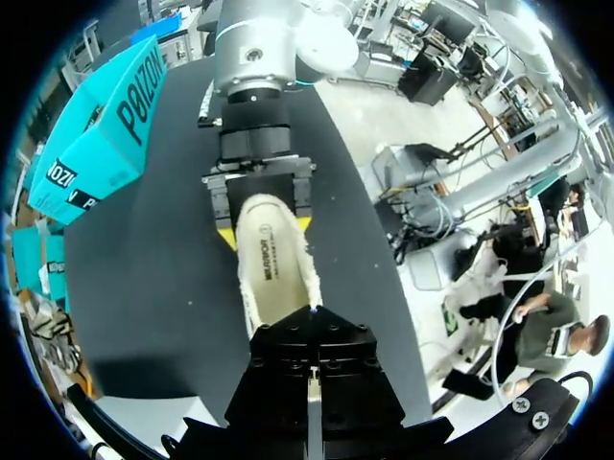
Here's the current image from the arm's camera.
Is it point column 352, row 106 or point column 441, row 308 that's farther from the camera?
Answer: point column 352, row 106
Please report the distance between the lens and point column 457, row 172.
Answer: 69.6 centimetres
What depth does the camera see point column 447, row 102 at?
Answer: 189.3 centimetres
